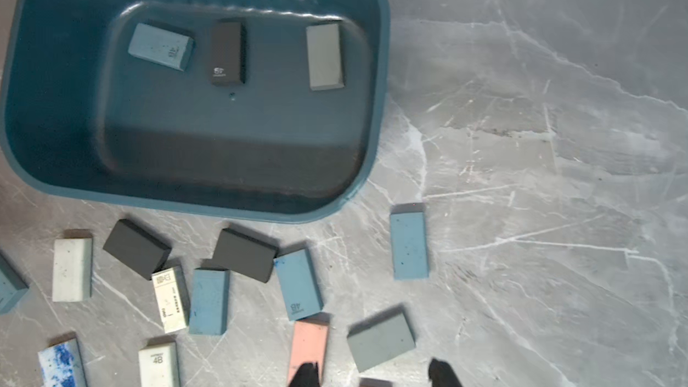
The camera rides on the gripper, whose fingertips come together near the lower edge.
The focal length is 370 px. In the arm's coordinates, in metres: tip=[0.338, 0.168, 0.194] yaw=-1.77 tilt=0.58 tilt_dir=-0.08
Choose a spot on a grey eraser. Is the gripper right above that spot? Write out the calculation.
Grey eraser: pixel (325, 57)
Spot straight below the gripper: (396, 276)
Offset right in the picture ≈ -0.053 m
Offset up in the picture ≈ 0.152 m
Picture right, in the arm's axes = (cos(yaw), sin(yaw)) = (cos(-1.77), sin(-1.77)) = (-0.198, -0.980)
Picture up, in the arm's axes = (-sin(yaw), cos(yaw)) = (0.980, -0.198)
Move = offset right · picture right + offset up · picture up = -0.053 · (-0.198, -0.980) + 0.152 · (0.980, -0.198) = (0.159, 0.022) m
Target = tip + move = (0.338, 0.168) + (0.159, 0.022) = (0.497, 0.190) m
Distance to move = √(0.159² + 0.022²) = 0.161 m
Lined up (within 0.02 m)? 0.161 ≥ 0.02, so no
